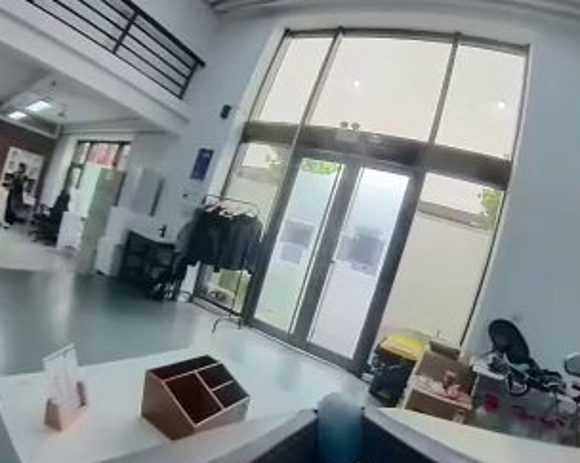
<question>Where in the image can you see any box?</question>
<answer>column 195, row 393</answer>
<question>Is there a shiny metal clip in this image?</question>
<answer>No.</answer>
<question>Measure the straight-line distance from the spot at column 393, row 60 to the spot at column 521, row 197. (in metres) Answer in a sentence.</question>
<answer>A string stretched from the spot at column 393, row 60 to the spot at column 521, row 197 would measure 2.43 m.</answer>
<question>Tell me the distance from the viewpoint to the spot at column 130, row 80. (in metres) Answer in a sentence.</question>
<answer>The z-distance from the camera to the spot at column 130, row 80 is 3.41 m.</answer>
